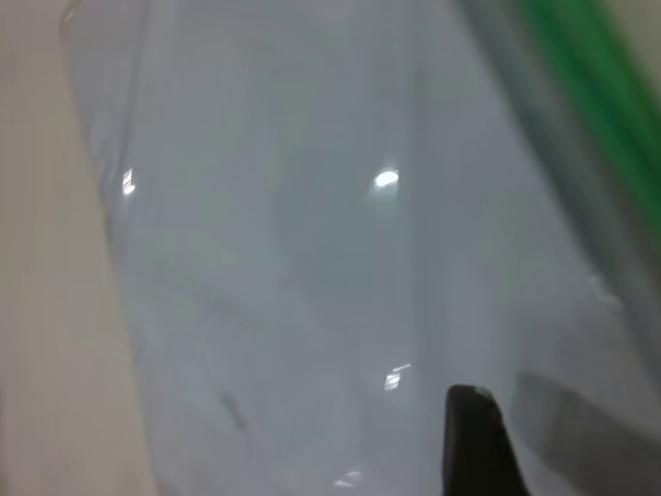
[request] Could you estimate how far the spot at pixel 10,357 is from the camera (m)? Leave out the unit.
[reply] 0.393
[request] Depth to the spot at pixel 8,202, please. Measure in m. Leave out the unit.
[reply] 0.393
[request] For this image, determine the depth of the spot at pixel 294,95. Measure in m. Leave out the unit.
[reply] 0.215
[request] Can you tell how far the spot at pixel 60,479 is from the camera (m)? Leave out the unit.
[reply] 0.345
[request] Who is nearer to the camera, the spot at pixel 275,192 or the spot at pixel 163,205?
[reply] spot at pixel 275,192
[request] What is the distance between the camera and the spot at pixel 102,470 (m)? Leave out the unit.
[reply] 0.313
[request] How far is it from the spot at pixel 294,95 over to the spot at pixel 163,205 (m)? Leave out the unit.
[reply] 0.088
